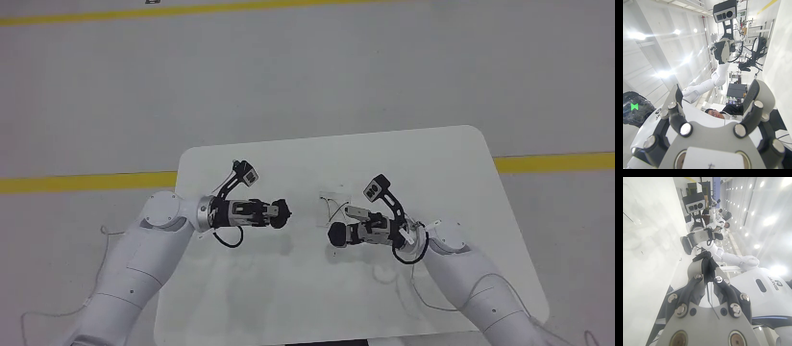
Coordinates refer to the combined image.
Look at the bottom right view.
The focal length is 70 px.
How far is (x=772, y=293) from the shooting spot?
1.023 ft

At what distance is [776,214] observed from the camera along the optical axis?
3065 millimetres

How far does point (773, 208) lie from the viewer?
10.303 feet

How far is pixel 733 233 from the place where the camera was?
6043mm

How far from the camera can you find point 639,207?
0.252 meters

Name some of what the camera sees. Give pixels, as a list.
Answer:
- thin black zip tie (707,294)

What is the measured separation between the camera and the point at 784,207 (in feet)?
8.995

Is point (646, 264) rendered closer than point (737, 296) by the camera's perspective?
No

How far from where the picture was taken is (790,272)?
2.787 m

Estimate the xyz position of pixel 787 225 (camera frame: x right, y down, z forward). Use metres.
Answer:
(3.237, -1.471, 2.722)

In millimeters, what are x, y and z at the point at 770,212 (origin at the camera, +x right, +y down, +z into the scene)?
(3051, -2366, 3261)

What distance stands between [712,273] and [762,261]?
5048 millimetres

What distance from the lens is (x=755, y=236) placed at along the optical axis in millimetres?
4304

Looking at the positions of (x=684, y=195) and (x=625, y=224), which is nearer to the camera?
(x=625, y=224)

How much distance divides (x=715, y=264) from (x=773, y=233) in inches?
183.66

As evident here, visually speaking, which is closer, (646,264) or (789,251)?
(646,264)

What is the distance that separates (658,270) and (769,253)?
15.674 feet

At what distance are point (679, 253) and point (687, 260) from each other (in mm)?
2021
